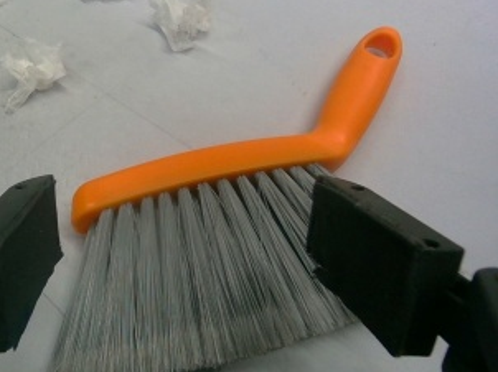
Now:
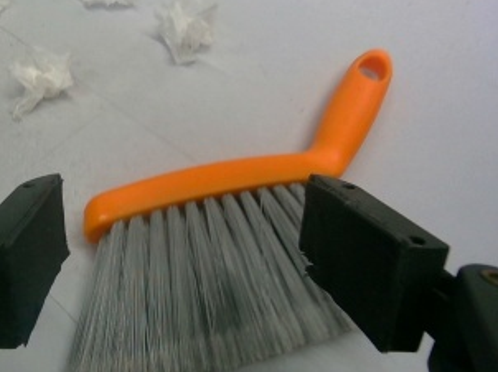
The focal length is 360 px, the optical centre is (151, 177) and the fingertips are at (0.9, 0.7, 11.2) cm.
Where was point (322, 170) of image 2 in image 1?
[327, 154]
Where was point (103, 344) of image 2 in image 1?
[87, 338]
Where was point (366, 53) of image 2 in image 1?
[374, 31]
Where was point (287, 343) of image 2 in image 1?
[288, 335]
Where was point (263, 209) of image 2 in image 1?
[261, 194]
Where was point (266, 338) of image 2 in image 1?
[264, 330]
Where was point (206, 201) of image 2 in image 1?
[200, 187]
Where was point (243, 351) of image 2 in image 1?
[238, 343]
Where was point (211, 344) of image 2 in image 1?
[204, 336]
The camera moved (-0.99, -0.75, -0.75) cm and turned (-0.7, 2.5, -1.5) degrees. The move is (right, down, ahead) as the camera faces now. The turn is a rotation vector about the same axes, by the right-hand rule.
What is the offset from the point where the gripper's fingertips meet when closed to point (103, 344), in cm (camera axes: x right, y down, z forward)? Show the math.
Match in image 1: (87, 338)
Lens distortion: small
Without the rotation = (87, 338) rotated by (0.7, -2.5, 1.5) degrees = (67, 332)
Parallax in x = 67 − 103 = -36 px
Pixels from centre = 67 − 151 = -84 px
Depth = (focal length × move right − pixels from centre × move ahead) / parallax = (360 × (-0.99) − (-84) × (-0.75)) / (-36) = (-356.4 − 63) / (-36) = -419.4 / (-36) = 11.6 cm
Right of the camera = (x − centre x) × depth / focal length = (103 − 151) × 11.6 / 360 = -1.5 cm
Down from the camera = (y − centre y) × depth / focal length = (344 − 177) × 11.6 / 360 = 5.4 cm
Offset = (right, down, depth) − fingertips = (-1.5, 5.4, 11.6) − (0.9, 0.7, 11.2) = (-2.4, 4.7, 0.4) cm
Between the fingers? no
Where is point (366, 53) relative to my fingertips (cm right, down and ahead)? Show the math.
Match in image 1: (374, 31)
Lens distortion: small
Without the rotation = (374, 31) rotated by (0.7, -2.5, 1.5) degrees = (358, 35)
Parallax in y = 35 − 53 = -18 px
Pixels from centre = 35 − 177 = -142 px
Depth = (focal length × move down − pixels from centre × move ahead) / parallax = (360 × (-0.75) − (-142) × (-0.75)) / (-18) = (-270 − 106.5) / (-18) = -376.5 / (-18) = 20.9 cm
Right of the camera ≈ 12.7 cm
Down from the camera ≈ -7.3 cm
Offset = (right, down, depth) − fingertips = (12.7, -7.3, 20.9) − (0.9, 0.7, 11.2) = (11.8, -8.0, 9.7) cm
Between the fingers? no
